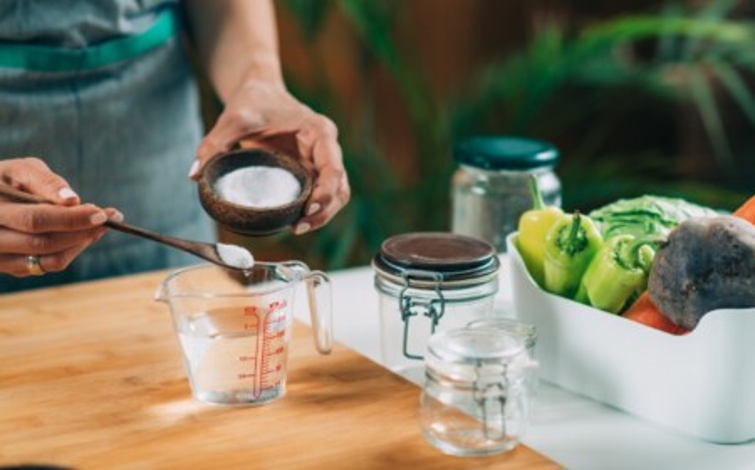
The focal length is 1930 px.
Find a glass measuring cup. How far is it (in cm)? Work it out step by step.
Location: (242, 326)
Edges: (182, 351), (329, 291)
Apparent size = √((329 − 182)² + (351 − 291)²) = 159 px
True size ≈ 12.9 cm
Depth = focal length × true size ÷ apparent size = 1930 × 12.9 ÷ 159 = 156.6 cm
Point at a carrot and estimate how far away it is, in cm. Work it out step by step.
Location: (651, 316)
Edges: (631, 304), (683, 333)
Apparent size = √((683 − 631)² + (333 − 304)²) = 60 px
True size ≈ 4.7 cm
Depth = focal length × true size ÷ apparent size = 1930 × 4.7 ÷ 60 = 151.2 cm
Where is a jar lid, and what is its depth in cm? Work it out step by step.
Location: (437, 255)
Edges: (378, 254), (497, 257)
Apparent size = √((497 − 378)² + (257 − 254)²) = 119 px
True size ≈ 9.8 cm
Depth = focal length × true size ÷ apparent size = 1930 × 9.8 ÷ 119 = 158.9 cm
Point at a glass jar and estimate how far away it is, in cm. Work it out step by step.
Location: (430, 292)
Edges: (381, 358), (470, 237)
Apparent size = √((470 − 381)² + (358 − 237)²) = 150 px
True size ≈ 12.4 cm
Depth = focal length × true size ÷ apparent size = 1930 × 12.4 ÷ 150 = 159.5 cm
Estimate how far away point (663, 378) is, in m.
1.508
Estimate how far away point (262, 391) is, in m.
1.551
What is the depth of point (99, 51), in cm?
196.5
